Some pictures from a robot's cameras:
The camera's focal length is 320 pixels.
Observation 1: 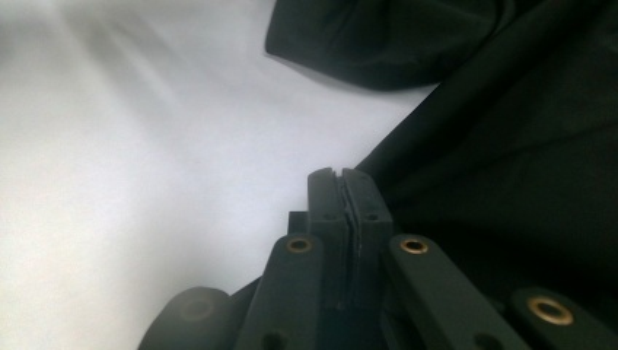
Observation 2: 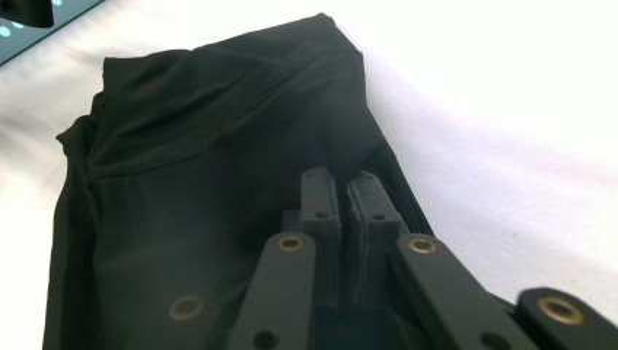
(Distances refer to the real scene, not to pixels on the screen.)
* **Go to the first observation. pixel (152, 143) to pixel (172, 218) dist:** 0.044 m
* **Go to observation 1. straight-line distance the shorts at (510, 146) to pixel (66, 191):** 0.193 m
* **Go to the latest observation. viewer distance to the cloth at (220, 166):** 0.189 m
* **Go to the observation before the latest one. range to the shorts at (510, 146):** 0.121 m
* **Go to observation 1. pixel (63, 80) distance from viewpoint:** 0.185 m
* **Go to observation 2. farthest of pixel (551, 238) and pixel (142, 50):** Pixel (142, 50)
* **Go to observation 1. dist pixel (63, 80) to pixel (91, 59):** 0.020 m
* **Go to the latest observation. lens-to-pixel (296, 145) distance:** 0.181 m
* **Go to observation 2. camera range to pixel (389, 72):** 0.218 m
